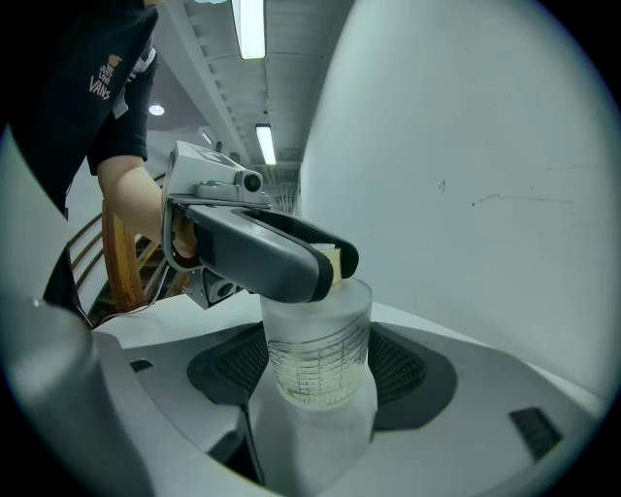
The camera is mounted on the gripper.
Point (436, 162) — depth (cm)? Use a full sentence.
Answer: Along the camera's viewing axis, point (436, 162) is 20.8 centimetres out.
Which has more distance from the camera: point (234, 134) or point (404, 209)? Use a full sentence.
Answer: Comparing how far point (404, 209) and point (234, 134) are from the camera, the farther is point (234, 134).
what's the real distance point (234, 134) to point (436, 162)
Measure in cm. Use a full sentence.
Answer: Taking depth into account, point (234, 134) and point (436, 162) are 282.9 centimetres apart.
